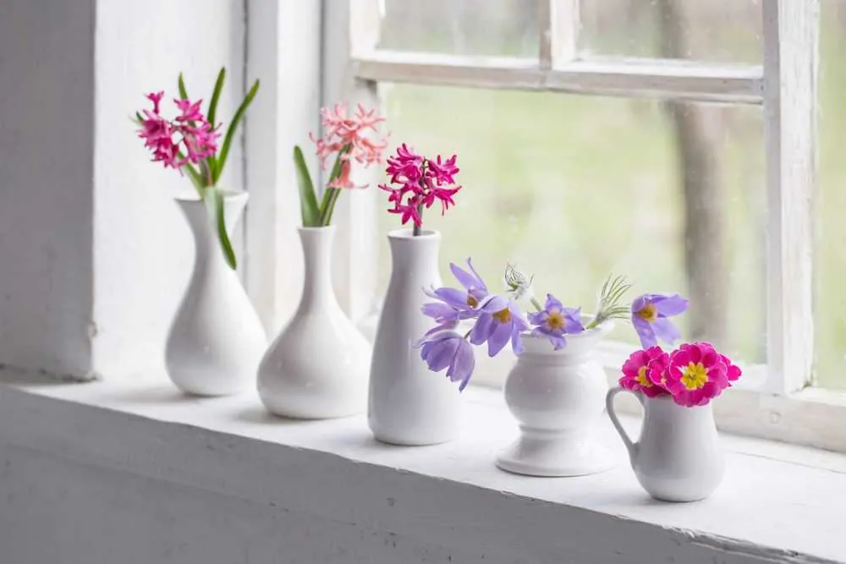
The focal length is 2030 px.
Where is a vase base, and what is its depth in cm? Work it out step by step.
Position in the image: (555, 457)
Opposite edges: (497, 457), (613, 458)
Span in pixels = sqrt((613 - 497)^2 + (458 - 457)^2) = 116 px
Actual span ≈ 8.0 cm
Depth = focal length * actual span / span in pixels = 2030 * 8.0 / 116 = 140.0 cm
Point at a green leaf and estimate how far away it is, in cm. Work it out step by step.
Position in the image: (213, 117)
Opposite edges: (215, 181), (221, 67)
Span in pixels = sqrt((221 - 215)^2 + (181 - 67)^2) = 114 px
Actual span ≈ 8.7 cm
Depth = focal length * actual span / span in pixels = 2030 * 8.7 / 114 = 154.9 cm
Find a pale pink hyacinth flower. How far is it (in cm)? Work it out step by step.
Position in the image: (348, 139)
Opposite edges: (345, 187), (357, 105)
Span in pixels = sqrt((357 - 345)^2 + (187 - 105)^2) = 83 px
Actual span ≈ 6.1 cm
Depth = focal length * actual span / span in pixels = 2030 * 6.1 / 83 = 149.2 cm
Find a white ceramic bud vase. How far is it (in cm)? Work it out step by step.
Position in the image: (398, 358)
Opposite edges: (408, 229), (411, 444)
Span in pixels = sqrt((411 - 408)^2 + (444 - 229)^2) = 215 px
Actual span ≈ 15.3 cm
Depth = focal length * actual span / span in pixels = 2030 * 15.3 / 215 = 144.5 cm
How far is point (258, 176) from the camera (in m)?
1.673
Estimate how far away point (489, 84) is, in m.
1.584
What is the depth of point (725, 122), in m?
1.485
